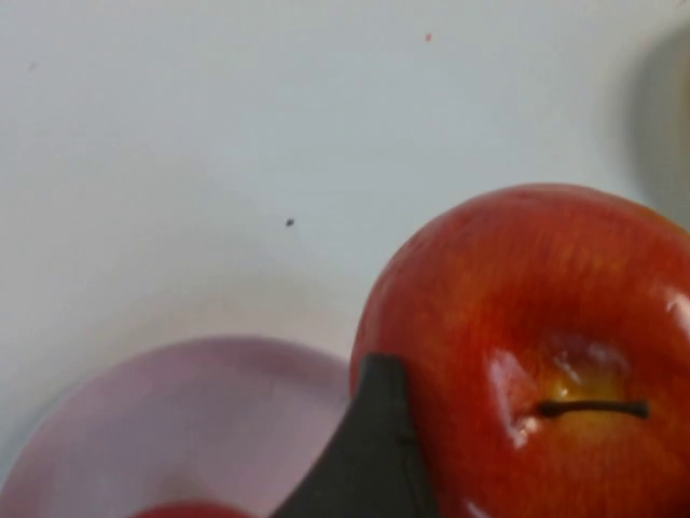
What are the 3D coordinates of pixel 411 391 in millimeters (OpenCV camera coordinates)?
(10, 18, 94)

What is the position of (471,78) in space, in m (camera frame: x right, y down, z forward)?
(0.054, -0.078, 0.269)

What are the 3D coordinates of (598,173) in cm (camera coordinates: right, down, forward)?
(10.2, -3.7, 25.9)

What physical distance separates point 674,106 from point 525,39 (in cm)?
6.4

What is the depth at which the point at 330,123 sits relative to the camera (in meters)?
0.273

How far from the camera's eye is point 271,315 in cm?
26.5

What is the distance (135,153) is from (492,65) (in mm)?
154

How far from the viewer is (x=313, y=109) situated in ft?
0.903

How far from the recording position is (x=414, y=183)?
265 mm

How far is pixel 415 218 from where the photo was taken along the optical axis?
0.864 ft

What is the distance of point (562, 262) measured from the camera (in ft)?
0.351

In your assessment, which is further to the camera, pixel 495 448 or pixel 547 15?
pixel 547 15

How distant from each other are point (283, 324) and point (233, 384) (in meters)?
0.031

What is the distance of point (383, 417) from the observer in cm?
8.5

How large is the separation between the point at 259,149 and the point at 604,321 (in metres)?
0.196

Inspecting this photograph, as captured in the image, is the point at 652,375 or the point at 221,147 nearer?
the point at 652,375

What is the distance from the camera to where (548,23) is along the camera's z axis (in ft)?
0.880

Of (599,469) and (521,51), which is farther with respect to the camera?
(521,51)

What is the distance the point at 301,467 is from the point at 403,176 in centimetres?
12.2

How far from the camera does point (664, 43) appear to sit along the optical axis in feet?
0.854

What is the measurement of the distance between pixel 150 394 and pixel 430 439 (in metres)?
0.201
